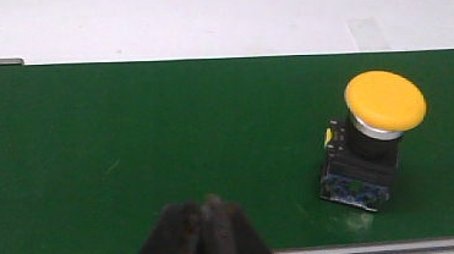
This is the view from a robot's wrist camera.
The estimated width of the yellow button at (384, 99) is 3.9 centimeters.
